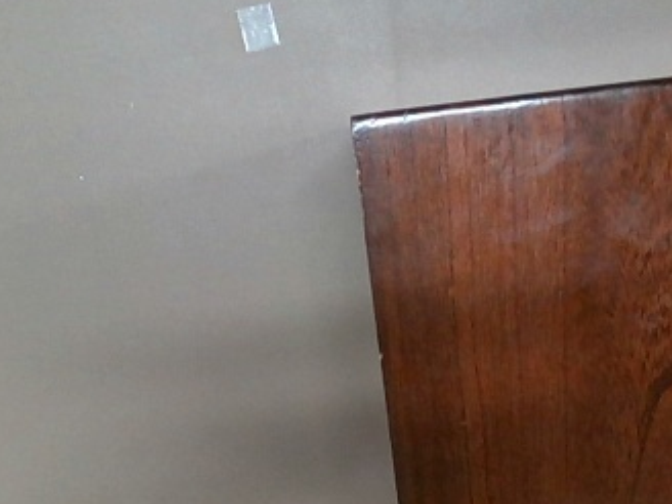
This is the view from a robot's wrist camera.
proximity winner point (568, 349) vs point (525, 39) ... Point (568, 349)
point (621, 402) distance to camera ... 376mm
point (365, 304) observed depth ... 586mm
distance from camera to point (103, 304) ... 591mm
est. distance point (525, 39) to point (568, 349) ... 269mm
